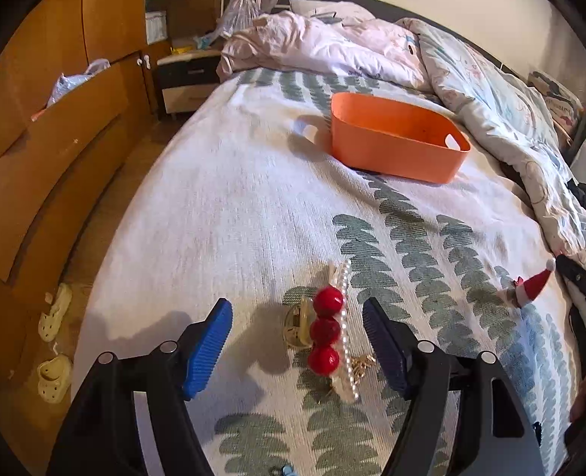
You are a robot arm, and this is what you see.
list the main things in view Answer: bed with leaf-print sheet, orange bin, beaded item, bedding, slippers, gripper fingers
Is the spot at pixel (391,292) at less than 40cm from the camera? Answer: Yes
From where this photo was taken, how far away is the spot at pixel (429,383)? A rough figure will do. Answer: 5cm
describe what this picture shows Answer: A gripper with two blue-tipped fingers hovers over a bed with a leaf-print sheet, with a beaded item between the fingers and an orange bin further back.
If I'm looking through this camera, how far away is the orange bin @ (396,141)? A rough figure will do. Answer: 23cm
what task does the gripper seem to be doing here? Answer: It looks like the gripper is about to pick up the small beaded item lying on the bed.
